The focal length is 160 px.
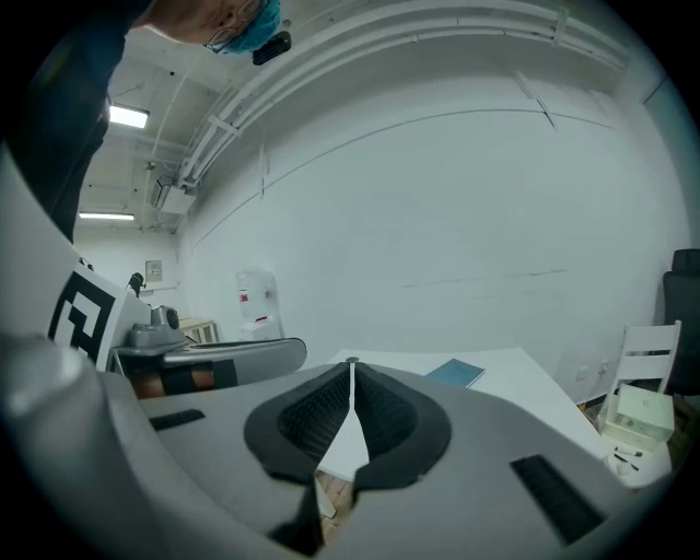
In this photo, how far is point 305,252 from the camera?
4.031 feet

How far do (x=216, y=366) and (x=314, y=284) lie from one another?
3.781 feet

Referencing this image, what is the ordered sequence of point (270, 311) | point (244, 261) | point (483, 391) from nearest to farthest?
point (483, 391), point (270, 311), point (244, 261)

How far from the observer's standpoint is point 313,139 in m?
1.135

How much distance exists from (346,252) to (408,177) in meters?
0.609

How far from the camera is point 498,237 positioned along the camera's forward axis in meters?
0.693

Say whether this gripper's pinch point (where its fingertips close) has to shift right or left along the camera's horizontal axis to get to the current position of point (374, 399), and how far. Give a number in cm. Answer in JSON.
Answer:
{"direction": "right", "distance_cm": 2.0}

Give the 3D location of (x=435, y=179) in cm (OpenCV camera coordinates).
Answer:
(48.3, -57.7, 80.5)

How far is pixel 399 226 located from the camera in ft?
3.024

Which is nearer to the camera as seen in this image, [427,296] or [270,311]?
[427,296]

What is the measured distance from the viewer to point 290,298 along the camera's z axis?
1.336m

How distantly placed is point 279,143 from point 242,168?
2.254ft

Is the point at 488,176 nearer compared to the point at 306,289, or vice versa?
the point at 488,176

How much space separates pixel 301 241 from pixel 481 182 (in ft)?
4.139

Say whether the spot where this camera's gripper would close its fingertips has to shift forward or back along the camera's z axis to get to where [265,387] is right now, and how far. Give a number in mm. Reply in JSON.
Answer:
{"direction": "back", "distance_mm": 37}

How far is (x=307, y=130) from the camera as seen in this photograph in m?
1.155

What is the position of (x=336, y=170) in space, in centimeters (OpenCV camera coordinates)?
(-11.2, -79.9, 106.6)

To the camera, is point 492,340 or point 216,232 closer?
point 492,340

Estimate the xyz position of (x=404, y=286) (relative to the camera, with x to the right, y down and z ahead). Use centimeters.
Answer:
(30.5, 3.4, 93.7)

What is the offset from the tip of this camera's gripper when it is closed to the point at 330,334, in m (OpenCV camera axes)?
(-0.147, 0.344, 1.072)

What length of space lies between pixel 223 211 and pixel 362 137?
6.551ft

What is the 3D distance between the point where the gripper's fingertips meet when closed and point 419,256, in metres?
0.893

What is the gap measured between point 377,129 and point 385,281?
1063 millimetres

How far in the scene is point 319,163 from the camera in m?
1.122

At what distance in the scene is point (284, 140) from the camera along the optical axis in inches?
50.28

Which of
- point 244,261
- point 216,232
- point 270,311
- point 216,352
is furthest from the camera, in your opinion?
point 216,232

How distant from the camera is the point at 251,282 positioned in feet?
4.152
